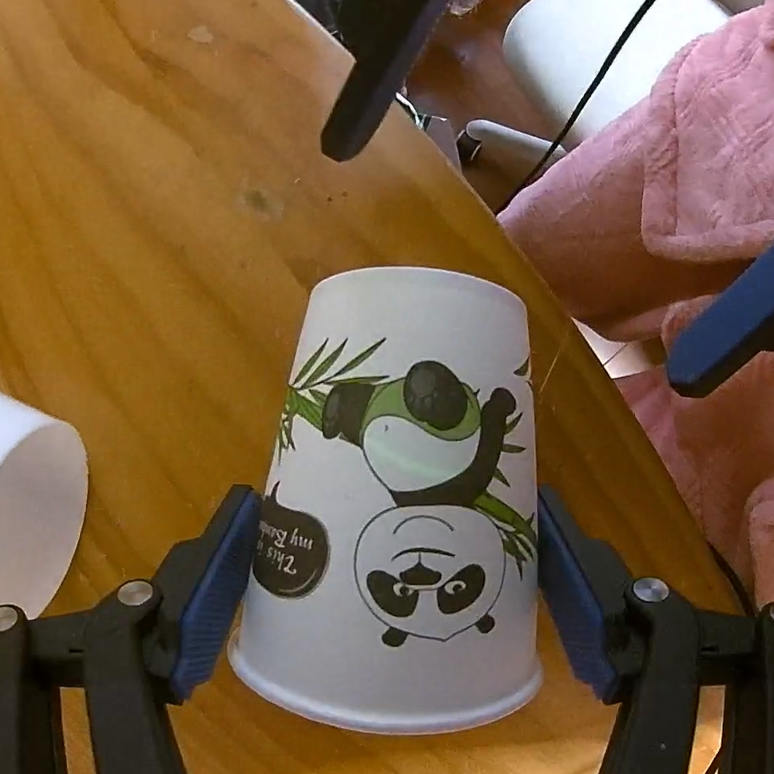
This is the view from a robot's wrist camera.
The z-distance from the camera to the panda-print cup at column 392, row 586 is 78 millimetres.
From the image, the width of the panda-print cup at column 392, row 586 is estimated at 54 millimetres.
